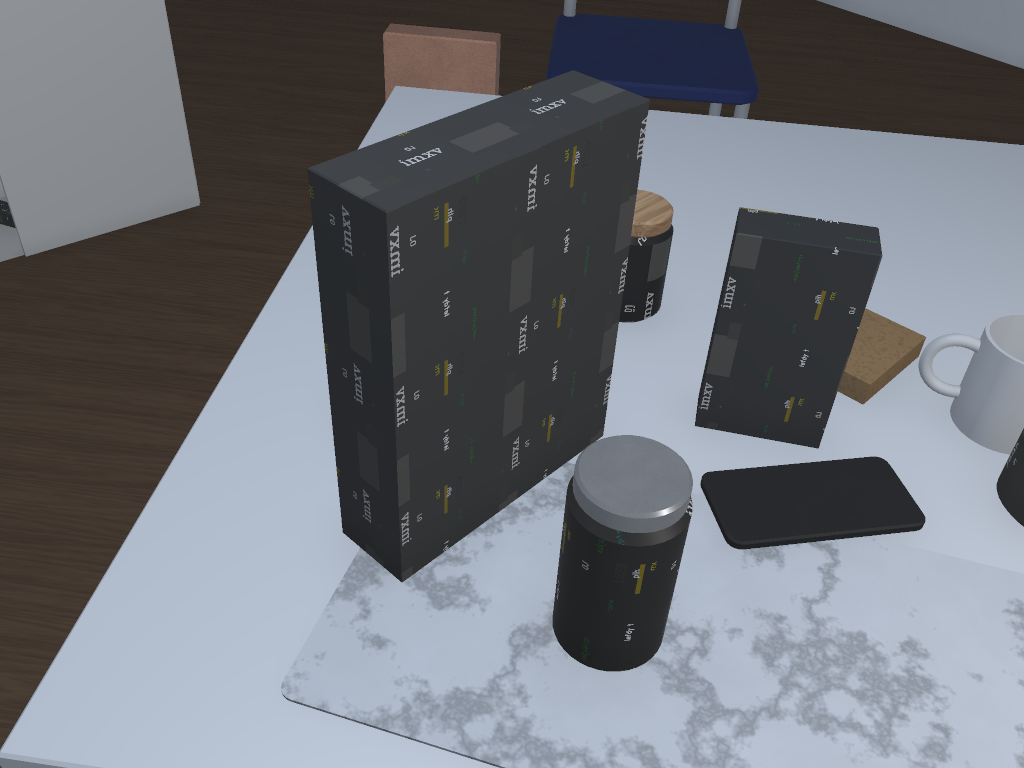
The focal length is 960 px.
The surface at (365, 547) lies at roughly 635mm from the camera.
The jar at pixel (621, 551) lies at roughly 502mm from the camera.
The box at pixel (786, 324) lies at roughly 681mm from the camera.
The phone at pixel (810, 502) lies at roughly 682mm from the camera.
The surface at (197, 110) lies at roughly 2857mm from the camera.
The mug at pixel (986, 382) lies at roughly 731mm from the camera.
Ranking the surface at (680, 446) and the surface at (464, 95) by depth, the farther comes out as the surface at (464, 95).
